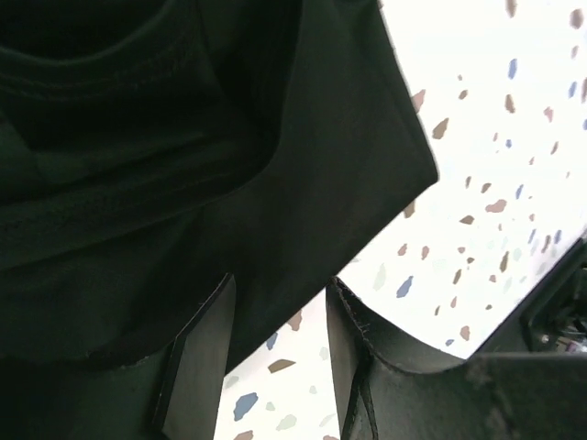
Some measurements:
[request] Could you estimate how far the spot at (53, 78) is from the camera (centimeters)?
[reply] 11.7cm
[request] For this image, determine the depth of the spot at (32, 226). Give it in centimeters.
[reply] 11.3cm
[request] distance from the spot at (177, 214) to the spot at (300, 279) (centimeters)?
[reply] 7.6cm
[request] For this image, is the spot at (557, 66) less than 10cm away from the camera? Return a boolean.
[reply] false
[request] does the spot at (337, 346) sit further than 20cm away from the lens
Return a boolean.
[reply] false
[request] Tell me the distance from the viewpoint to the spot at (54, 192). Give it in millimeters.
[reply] 120mm
